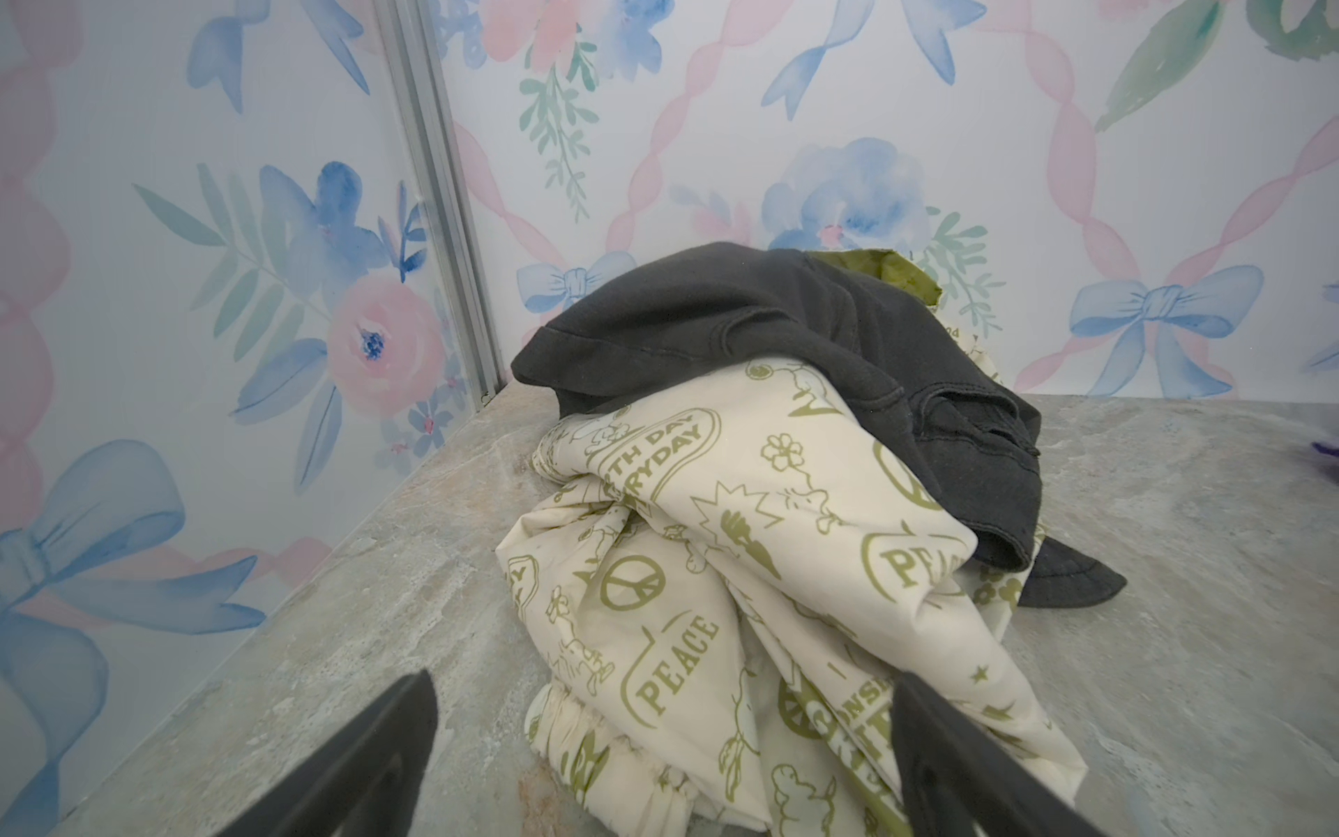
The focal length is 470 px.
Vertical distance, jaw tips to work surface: 12.6 cm
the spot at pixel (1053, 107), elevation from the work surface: 22.5 cm
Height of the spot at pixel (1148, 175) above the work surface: 17.4 cm
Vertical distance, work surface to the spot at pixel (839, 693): 6.1 cm
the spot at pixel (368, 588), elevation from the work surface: 0.0 cm
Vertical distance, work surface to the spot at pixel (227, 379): 10.5 cm
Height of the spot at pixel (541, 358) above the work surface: 11.3 cm
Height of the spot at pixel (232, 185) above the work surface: 20.8 cm
